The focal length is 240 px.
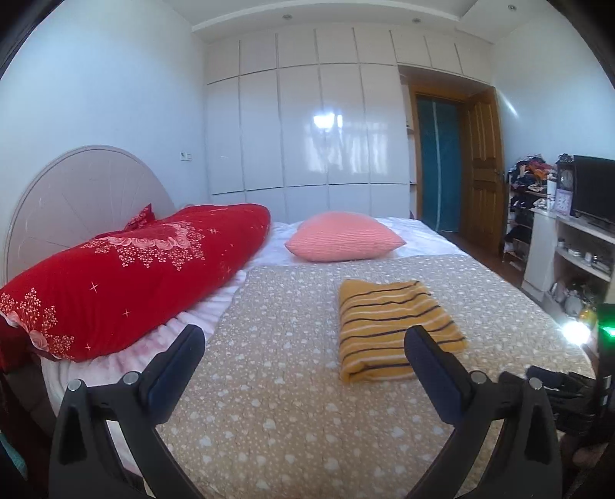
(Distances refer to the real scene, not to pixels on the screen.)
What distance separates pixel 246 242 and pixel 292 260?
19.1cm

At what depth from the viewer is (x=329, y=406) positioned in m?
0.29

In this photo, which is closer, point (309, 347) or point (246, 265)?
point (309, 347)

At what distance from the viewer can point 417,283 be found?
20.84 inches

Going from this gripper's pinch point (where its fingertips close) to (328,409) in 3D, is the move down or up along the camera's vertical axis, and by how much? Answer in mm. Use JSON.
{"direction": "down", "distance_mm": 184}

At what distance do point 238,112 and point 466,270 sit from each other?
242.8cm

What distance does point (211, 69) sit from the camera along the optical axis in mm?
1886

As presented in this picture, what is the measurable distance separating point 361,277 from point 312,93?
83.14 inches

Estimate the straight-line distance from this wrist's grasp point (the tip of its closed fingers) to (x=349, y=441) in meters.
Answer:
0.23

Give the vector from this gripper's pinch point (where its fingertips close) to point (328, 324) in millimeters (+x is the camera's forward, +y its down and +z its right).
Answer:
(365, 111, 53)

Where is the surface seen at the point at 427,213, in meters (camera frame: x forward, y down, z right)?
(3.023, -0.635, 1.767)

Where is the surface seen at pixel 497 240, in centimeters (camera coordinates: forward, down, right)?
(206.6, -19.7, 225.0)

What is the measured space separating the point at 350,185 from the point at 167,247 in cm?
202.0

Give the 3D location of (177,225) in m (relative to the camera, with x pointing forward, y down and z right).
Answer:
(0.634, -0.097, -0.383)

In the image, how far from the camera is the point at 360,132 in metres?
2.05

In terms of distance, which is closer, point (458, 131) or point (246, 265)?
point (246, 265)

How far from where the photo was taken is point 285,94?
196.8 cm

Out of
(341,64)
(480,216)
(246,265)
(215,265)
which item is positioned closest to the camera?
(215,265)

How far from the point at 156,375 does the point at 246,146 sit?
2.49 m

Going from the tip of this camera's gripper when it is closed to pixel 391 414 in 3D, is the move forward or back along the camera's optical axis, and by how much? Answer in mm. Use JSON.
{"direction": "forward", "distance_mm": 131}

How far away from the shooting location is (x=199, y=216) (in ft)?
2.64

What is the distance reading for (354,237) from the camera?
0.79 meters

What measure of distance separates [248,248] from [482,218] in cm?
292.8

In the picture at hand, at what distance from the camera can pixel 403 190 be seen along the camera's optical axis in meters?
2.22

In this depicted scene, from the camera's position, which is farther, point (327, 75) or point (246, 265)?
point (327, 75)

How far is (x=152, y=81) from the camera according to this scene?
1.18 m

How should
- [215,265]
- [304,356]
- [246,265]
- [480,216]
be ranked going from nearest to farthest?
[304,356]
[215,265]
[246,265]
[480,216]
